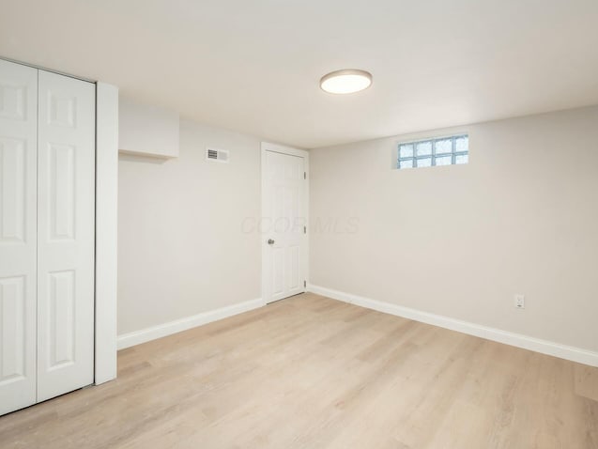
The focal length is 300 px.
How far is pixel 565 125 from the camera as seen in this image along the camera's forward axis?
2788mm

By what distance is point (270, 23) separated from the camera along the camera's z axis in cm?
156

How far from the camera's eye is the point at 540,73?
6.81 ft

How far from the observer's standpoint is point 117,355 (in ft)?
9.08

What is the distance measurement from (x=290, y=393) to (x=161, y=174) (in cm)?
243

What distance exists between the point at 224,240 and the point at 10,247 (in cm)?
203

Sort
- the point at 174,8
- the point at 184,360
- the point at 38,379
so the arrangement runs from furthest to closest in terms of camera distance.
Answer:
the point at 184,360 > the point at 38,379 > the point at 174,8

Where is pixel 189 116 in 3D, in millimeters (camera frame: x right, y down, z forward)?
(-1155, -1138, 3137)

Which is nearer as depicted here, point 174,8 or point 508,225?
point 174,8

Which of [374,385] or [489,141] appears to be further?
[489,141]

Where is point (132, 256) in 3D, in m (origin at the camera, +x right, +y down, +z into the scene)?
(-1.65, 0.32, 2.97)

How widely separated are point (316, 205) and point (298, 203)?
1.02 feet

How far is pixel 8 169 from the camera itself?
76.3 inches

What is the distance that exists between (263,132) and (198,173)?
97 cm

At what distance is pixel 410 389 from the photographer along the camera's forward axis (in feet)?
7.54

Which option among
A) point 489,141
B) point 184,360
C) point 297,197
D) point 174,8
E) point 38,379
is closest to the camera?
point 174,8

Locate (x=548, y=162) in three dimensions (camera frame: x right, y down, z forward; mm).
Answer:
(2412, -593, 2878)

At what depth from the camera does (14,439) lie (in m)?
1.74

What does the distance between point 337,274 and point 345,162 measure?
169cm

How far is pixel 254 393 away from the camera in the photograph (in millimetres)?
2230

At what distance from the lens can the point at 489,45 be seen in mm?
1731

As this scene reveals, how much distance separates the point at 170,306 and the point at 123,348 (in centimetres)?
56

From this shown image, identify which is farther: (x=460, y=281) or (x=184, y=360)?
(x=460, y=281)
